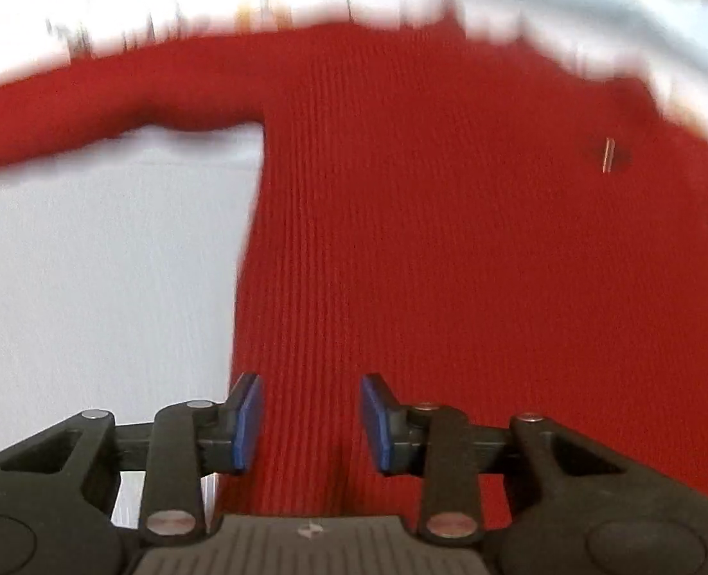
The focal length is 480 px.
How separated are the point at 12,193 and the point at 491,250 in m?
0.36

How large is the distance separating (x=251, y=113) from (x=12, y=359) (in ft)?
0.82

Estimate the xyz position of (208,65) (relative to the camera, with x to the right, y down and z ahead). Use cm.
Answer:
(-12.4, -19.3, 36.9)

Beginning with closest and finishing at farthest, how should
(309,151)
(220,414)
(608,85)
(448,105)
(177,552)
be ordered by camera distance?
(177,552), (220,414), (309,151), (448,105), (608,85)

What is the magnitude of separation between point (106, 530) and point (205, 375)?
210 mm

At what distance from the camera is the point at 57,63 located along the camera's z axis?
35.7cm

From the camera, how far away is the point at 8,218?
0.901 feet

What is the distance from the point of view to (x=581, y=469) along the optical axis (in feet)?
0.26

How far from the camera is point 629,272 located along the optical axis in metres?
0.36

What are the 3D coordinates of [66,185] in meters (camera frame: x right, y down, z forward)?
(-0.208, -0.073, 0.297)

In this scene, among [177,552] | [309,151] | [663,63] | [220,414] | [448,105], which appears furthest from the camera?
[663,63]

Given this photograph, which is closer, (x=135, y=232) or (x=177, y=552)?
(x=177, y=552)

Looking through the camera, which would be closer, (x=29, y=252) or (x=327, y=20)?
(x=29, y=252)

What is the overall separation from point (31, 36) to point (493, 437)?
1.814ft

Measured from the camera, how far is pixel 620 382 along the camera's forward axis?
30.7 centimetres

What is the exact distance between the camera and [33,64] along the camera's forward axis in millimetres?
354

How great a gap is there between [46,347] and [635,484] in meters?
0.29

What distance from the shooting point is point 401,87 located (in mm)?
396

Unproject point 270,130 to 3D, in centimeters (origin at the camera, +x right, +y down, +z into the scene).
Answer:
(-6.2, -11.7, 34.1)

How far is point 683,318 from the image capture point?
348 millimetres

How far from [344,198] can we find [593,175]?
0.827 ft

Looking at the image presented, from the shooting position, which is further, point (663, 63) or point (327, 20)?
point (663, 63)

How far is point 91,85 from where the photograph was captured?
1.100 feet
